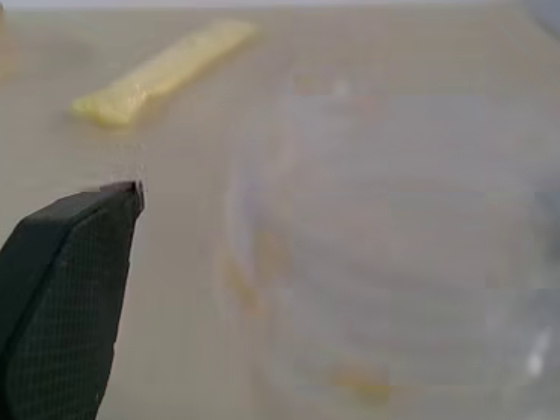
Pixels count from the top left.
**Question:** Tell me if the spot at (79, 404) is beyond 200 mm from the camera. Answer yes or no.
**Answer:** no

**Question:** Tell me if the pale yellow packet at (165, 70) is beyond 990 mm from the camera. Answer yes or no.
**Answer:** no

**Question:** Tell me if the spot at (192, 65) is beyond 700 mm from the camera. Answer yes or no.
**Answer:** no

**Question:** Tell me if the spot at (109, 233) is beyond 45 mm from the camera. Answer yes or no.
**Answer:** yes

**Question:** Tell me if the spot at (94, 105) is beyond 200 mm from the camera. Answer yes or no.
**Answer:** yes

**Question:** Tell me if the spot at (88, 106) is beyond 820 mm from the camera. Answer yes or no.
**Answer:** no

